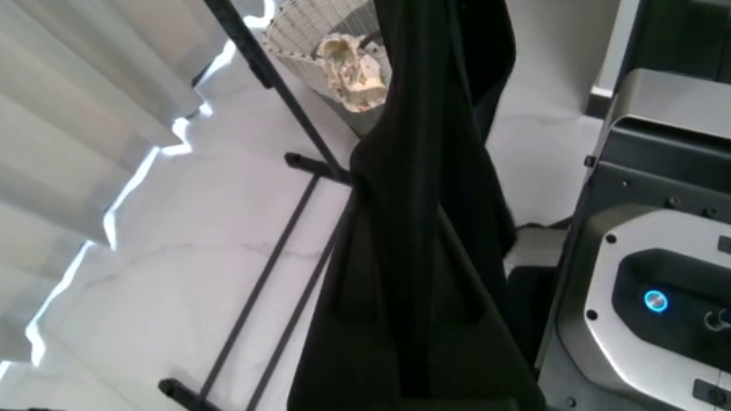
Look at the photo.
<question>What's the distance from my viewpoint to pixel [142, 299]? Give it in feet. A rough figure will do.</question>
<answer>4 feet.</answer>
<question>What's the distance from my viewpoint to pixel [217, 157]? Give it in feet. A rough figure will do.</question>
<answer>5 feet.</answer>
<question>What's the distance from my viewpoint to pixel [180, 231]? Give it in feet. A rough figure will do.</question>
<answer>4 feet.</answer>
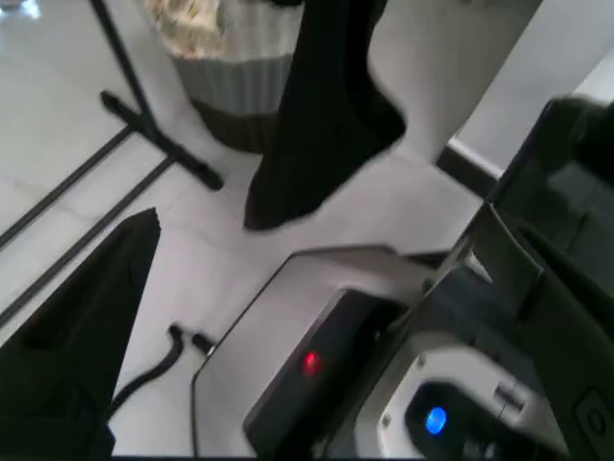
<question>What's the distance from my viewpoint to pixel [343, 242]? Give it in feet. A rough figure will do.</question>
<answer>3 feet.</answer>
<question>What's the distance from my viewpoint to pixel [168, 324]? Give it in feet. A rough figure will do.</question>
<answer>3 feet.</answer>
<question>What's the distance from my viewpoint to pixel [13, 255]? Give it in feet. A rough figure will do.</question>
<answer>3 feet.</answer>
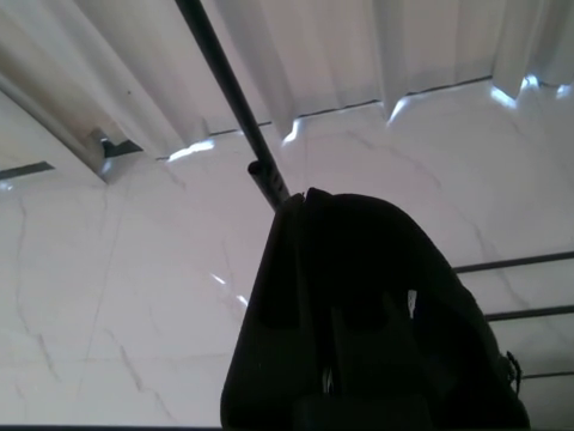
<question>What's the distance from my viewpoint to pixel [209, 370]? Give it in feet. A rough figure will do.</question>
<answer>4 feet.</answer>
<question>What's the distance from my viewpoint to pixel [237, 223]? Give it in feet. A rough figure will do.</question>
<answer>5 feet.</answer>
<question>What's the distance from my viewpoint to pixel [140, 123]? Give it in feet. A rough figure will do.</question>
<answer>5 feet.</answer>
